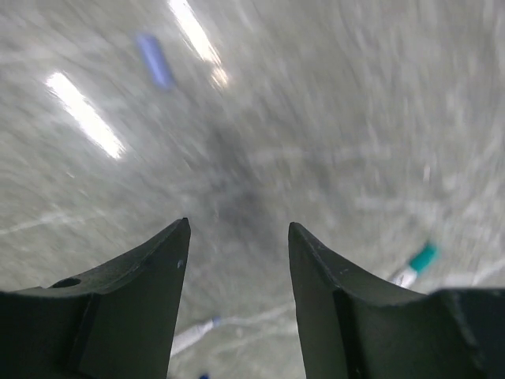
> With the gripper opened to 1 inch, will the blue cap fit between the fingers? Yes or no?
Yes.
